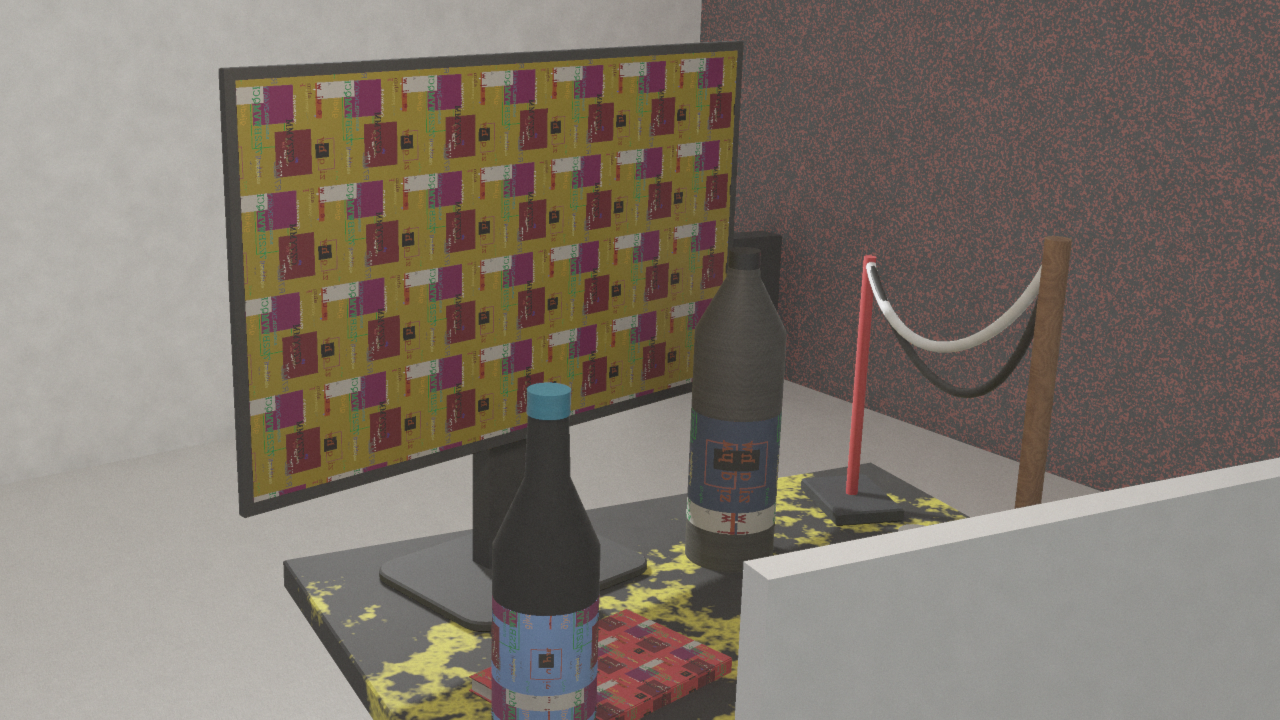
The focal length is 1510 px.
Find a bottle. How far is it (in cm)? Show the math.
Location: (545, 580)
Edge pixels: (492, 551), (599, 552)
Apparent size = sqrt((599 - 492)**2 + (552 - 551)**2) = 107 px
True size ~ 7.4 cm
Distance = focal length * true size / apparent size = 1510 * 7.4 / 107 = 104.4 cm
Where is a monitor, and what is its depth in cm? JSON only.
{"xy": [466, 267], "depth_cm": 131.5}
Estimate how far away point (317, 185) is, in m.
1.19
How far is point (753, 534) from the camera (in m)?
1.46
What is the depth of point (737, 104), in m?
1.52
